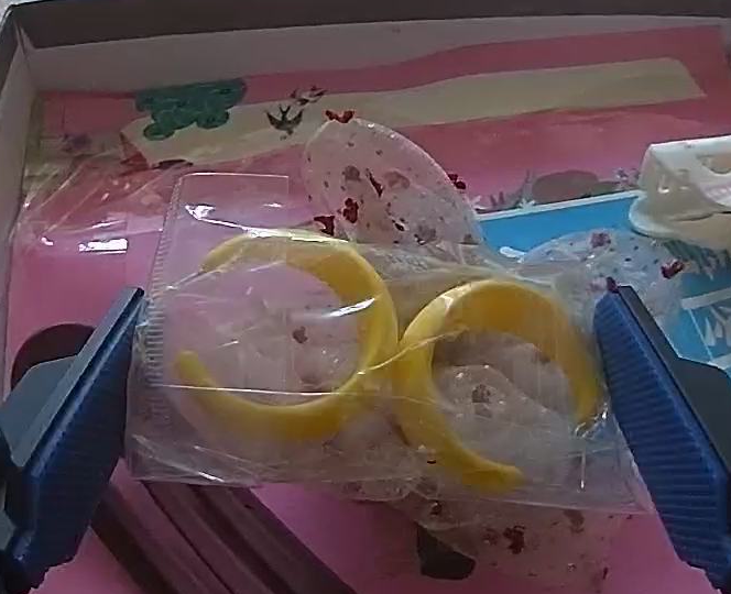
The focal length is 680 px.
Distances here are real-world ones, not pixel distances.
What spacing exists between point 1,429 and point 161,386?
0.092 feet

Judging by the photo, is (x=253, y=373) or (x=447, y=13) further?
(x=447, y=13)

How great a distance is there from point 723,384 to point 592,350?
28 millimetres

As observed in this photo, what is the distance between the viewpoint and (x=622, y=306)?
0.358ft

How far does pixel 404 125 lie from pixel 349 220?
3.34 inches

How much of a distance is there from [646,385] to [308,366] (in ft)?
0.166

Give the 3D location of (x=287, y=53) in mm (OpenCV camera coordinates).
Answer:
(-26, -81, 217)

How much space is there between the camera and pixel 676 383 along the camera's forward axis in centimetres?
8.9

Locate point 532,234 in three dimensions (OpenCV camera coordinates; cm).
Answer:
(4.8, -1.7, 19.4)

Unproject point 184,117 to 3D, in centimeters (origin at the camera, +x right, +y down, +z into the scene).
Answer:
(-5.9, -5.6, 20.8)

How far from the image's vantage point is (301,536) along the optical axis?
14.2 centimetres

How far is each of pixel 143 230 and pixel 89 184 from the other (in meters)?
0.025

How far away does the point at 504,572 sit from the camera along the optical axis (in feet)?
0.462

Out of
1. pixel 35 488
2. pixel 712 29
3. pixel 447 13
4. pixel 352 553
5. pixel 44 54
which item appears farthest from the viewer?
pixel 712 29

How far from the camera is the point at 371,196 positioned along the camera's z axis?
0.140 m

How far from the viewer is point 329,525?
0.473ft

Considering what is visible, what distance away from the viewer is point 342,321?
10.7cm

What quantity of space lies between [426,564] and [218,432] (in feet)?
0.215

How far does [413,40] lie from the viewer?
0.734 feet

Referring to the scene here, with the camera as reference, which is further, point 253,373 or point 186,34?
point 186,34

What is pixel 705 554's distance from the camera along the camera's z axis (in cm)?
7.2

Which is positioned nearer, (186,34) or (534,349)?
(534,349)

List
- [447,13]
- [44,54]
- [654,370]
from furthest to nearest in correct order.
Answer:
[447,13], [44,54], [654,370]
